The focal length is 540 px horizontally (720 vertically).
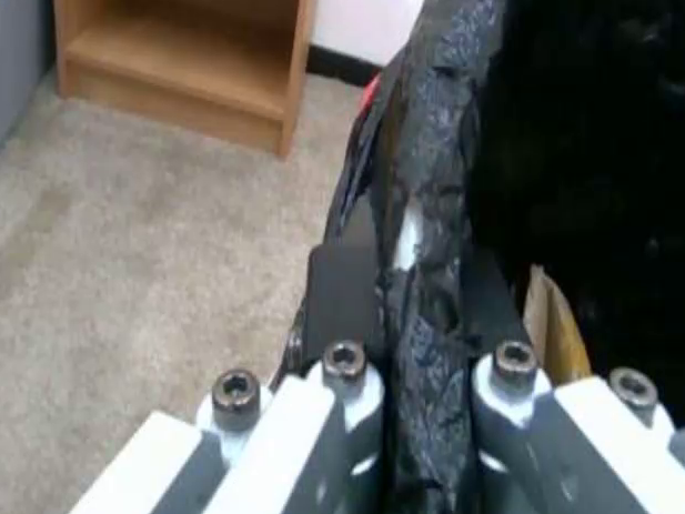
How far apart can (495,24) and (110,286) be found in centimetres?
64.4

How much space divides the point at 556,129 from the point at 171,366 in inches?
20.10

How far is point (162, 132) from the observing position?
91.8cm

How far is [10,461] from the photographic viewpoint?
1.662 ft

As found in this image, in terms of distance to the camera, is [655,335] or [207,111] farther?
[207,111]

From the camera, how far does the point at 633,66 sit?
187 millimetres

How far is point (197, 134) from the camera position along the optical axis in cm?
93.8

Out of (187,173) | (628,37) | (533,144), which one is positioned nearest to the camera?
(628,37)

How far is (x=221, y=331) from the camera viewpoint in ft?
2.193

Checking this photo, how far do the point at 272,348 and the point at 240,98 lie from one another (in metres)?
0.382

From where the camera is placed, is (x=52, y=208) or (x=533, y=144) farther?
(x=52, y=208)

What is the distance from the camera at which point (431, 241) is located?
0.096 metres

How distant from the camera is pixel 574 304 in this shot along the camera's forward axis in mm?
274

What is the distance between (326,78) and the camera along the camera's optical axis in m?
1.201

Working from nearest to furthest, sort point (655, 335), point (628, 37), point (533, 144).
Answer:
point (628, 37) → point (533, 144) → point (655, 335)

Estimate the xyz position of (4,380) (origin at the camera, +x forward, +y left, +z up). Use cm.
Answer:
(55.7, 34.6, -9.5)

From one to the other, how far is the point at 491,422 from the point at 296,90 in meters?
0.871

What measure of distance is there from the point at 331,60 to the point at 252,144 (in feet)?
1.071

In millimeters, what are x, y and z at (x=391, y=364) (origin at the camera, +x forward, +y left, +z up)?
(91, -8, -13)

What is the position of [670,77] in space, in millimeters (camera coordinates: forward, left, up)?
(190, -116, 48)

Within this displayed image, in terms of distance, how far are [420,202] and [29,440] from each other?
54.6 centimetres

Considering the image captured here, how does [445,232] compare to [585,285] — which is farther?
[585,285]

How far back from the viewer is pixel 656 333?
0.828ft
